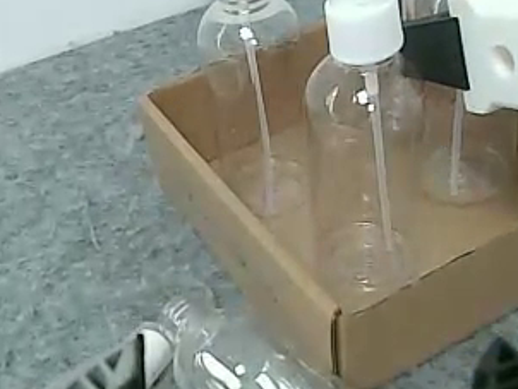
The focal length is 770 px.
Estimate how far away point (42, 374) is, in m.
0.297
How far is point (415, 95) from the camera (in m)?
0.255
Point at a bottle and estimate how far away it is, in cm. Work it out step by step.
Position in the image: (249, 21)
Opposite edges: (197, 38), (297, 35)
Size in the image = √((297 − 197)² + (38 − 35)²) = 100 px
Actual size ≈ 3.9 cm
Depth = focal length × actual size ÷ size in the image = 770 × 3.9 ÷ 100 = 30.0 cm
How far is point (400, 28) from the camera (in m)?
0.236
